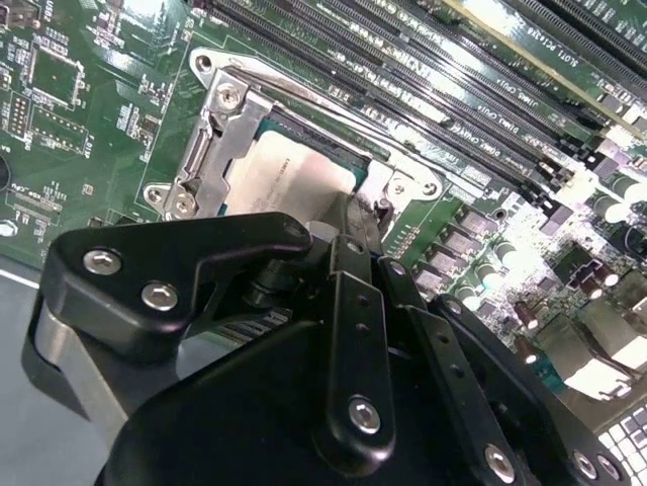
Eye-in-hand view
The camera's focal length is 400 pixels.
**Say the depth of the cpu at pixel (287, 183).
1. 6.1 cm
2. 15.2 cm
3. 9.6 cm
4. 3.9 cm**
2. 15.2 cm

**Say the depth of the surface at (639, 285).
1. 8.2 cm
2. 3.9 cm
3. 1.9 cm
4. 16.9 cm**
4. 16.9 cm

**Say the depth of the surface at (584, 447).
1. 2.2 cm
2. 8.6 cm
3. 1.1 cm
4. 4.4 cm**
2. 8.6 cm

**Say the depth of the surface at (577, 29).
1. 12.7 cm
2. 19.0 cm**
1. 12.7 cm

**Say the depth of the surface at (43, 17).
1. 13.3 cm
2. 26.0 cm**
1. 13.3 cm

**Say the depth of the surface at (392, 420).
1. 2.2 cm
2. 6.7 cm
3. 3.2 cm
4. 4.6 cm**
2. 6.7 cm

